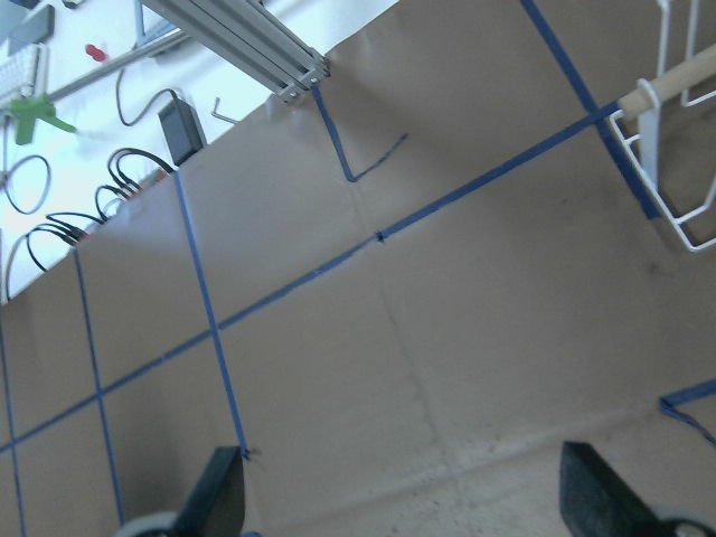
- which is nearer, the spot at (260, 497) or the spot at (519, 81)
Reply in plain English.
- The spot at (519, 81).
- the camera and the spot at (477, 260) less than 90 cm apart?
- Yes.
- Which lies at the greater depth: the spot at (291, 105) or the spot at (377, 486)? Reply in plain English.
- The more distant is the spot at (291, 105).
- the depth at the spot at (276, 166)? Use centimetres. Reply in plain English.
- 63.7 cm, roughly.
- is the camera less than 68 cm away from the spot at (74, 199)
- No.
